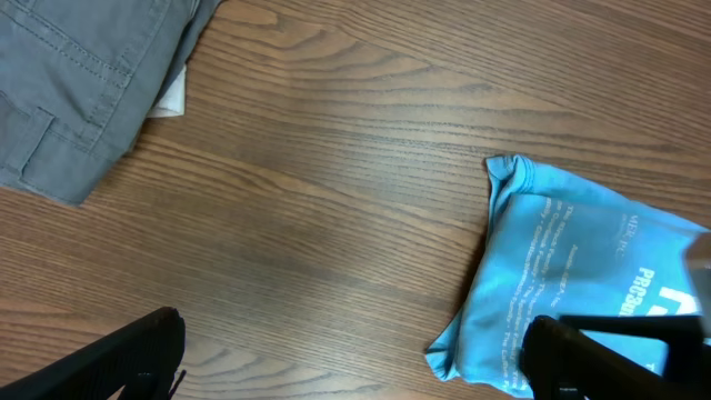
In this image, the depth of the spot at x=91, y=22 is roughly 21.3 centimetres.
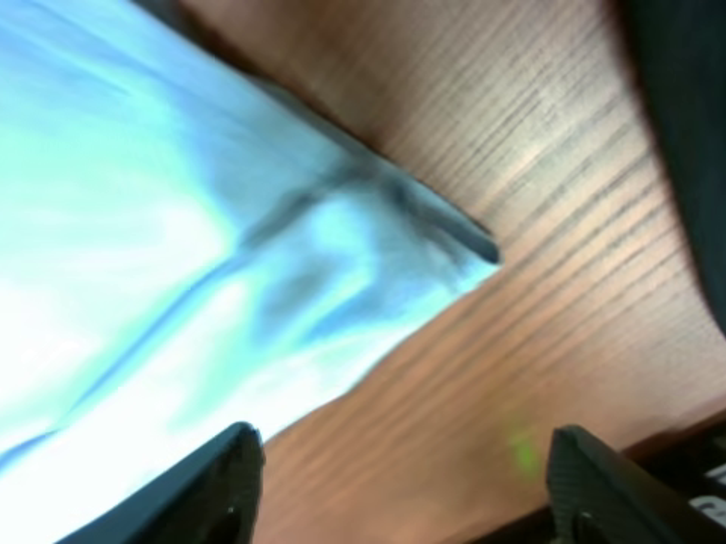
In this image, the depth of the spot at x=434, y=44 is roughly 11.1 centimetres.
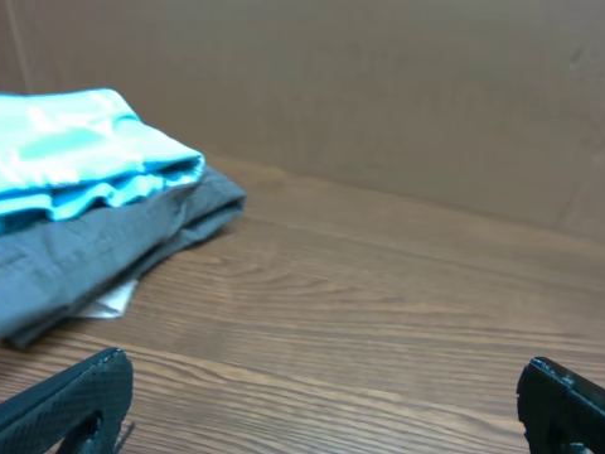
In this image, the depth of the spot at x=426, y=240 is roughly 51.3 centimetres.
